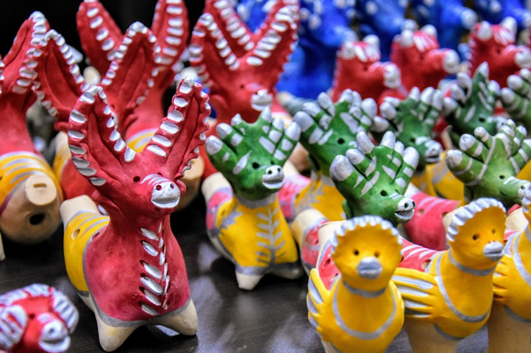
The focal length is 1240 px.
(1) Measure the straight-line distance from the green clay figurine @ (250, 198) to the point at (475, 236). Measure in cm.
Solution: 13
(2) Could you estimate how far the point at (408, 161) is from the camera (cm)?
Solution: 49
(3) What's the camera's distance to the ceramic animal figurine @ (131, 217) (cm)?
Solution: 45
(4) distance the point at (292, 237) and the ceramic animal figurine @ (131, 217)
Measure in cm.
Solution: 10
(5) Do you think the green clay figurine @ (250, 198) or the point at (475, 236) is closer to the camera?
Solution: point at (475, 236)
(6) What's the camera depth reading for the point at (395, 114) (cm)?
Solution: 55
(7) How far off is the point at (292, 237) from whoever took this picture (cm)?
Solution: 53
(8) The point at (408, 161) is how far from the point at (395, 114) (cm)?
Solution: 7
